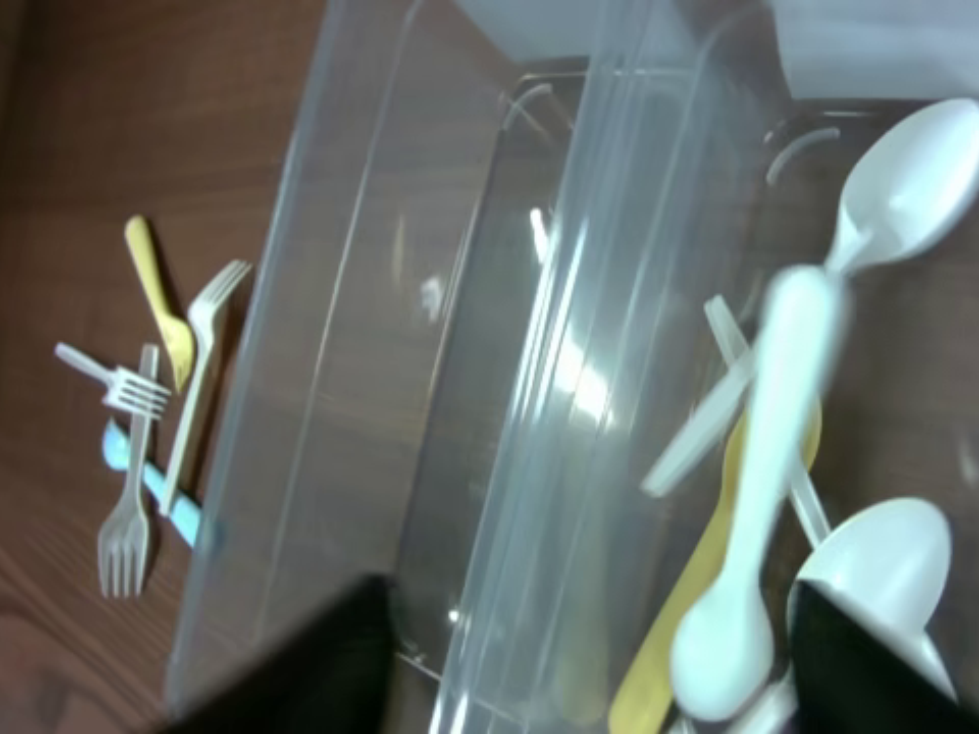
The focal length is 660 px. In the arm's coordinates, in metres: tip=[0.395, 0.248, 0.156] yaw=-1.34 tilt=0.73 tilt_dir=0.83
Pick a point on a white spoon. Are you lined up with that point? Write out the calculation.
White spoon: pixel (914, 182)
Spot straight below the gripper: (792, 526)
Gap right in the image: about 0.047 m
Gap up in the image: about 0.111 m
Image right, in the arm's axes = (cos(yaw), sin(yaw)) = (cos(-1.34), sin(-1.34)) = (0.229, -0.973)
Image up, in the arm's axes = (-sin(yaw), cos(yaw)) = (0.973, 0.229)
Move = gap right * image right + gap up * image up = 0.047 * (0.229, -0.973) + 0.111 * (0.973, 0.229) = (0.119, -0.020) m
New position = tip + move = (0.395, 0.248) + (0.119, -0.020) = (0.514, 0.228) m
Distance to move = sqrt(0.119^2 + (-0.020)^2) = 0.121 m
Lined up (within 0.02 m)? 0.121 >= 0.02, so no
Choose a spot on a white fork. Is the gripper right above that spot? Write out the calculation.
White fork: pixel (209, 306)
Spot straight below the gripper: (792, 526)
Gap right in the image: about -0.342 m
Gap up in the image: about 0.115 m
Image right, in the arm's axes = (cos(yaw), sin(yaw)) = (cos(-1.34), sin(-1.34)) = (0.229, -0.973)
Image up, in the arm's axes = (-sin(yaw), cos(yaw)) = (0.973, 0.229)
Move = gap right * image right + gap up * image up = -0.342 * (0.229, -0.973) + 0.115 * (0.973, 0.229) = (0.034, 0.359) m
New position = tip + move = (0.395, 0.248) + (0.034, 0.359) = (0.429, 0.607) m
Distance to move = sqrt(0.034^2 + 0.359^2) = 0.361 m
Lined up (within 0.02 m)? 0.361 >= 0.02, so no
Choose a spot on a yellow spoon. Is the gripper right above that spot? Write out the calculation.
Yellow spoon: pixel (180, 347)
Spot straight below the gripper: (792, 526)
Gap right in the image: about -0.383 m
Gap up in the image: about 0.094 m
Image right, in the arm's axes = (cos(yaw), sin(yaw)) = (cos(-1.34), sin(-1.34)) = (0.229, -0.973)
Image up, in the arm's axes = (-sin(yaw), cos(yaw)) = (0.973, 0.229)
Move = gap right * image right + gap up * image up = -0.383 * (0.229, -0.973) + 0.094 * (0.973, 0.229) = (0.004, 0.394) m
New position = tip + move = (0.395, 0.248) + (0.004, 0.394) = (0.399, 0.642) m
Distance to move = sqrt(0.004^2 + 0.394^2) = 0.394 m
Lined up (within 0.02 m)? 0.394 >= 0.02, so no
